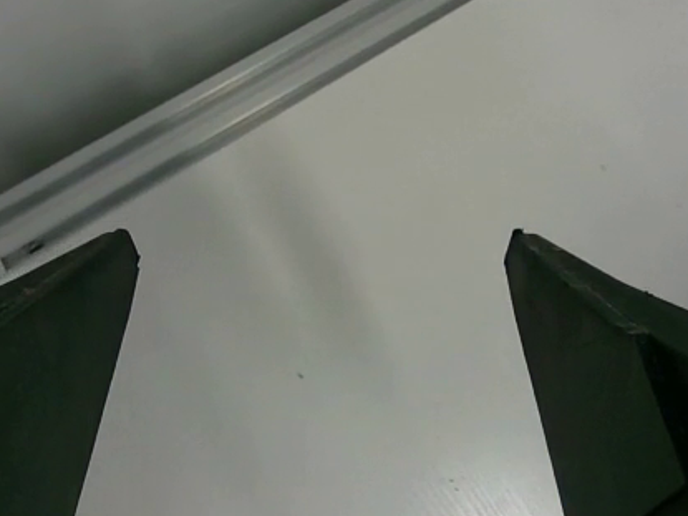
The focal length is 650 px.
**Question:** How far must the jaws travel forward to reach the level of the metal rail @ (309, 52) in inches? Leave out the unit.
**Answer:** 9.5

**Question:** From the wrist camera, does the metal rail @ (309, 52) show up left or right of the gripper?
**Answer:** left

